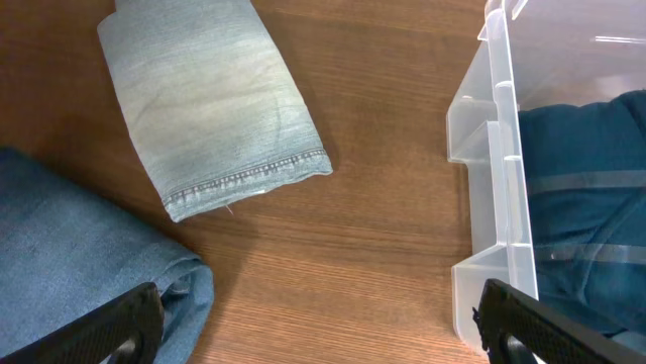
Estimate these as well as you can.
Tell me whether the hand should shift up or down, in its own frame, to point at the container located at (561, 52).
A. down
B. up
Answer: B. up
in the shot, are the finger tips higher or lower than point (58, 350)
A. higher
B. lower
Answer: A. higher
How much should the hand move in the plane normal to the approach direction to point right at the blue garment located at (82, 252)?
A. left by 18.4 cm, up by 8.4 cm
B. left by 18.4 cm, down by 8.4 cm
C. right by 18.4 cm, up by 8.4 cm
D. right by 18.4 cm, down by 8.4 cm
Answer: B. left by 18.4 cm, down by 8.4 cm
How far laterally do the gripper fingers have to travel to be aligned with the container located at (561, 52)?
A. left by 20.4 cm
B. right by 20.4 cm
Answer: B. right by 20.4 cm
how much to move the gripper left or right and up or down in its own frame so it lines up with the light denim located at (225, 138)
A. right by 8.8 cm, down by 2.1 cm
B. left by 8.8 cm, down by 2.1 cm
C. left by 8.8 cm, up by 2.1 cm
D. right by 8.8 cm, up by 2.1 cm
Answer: B. left by 8.8 cm, down by 2.1 cm
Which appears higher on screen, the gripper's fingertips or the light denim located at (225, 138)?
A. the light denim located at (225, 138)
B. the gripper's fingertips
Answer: A. the light denim located at (225, 138)
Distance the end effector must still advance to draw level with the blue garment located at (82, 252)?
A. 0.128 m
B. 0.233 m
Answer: A. 0.128 m
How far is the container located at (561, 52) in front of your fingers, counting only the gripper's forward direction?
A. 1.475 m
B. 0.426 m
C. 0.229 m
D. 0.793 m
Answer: C. 0.229 m
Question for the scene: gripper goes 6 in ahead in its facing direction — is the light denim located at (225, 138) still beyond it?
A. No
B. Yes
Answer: B. Yes
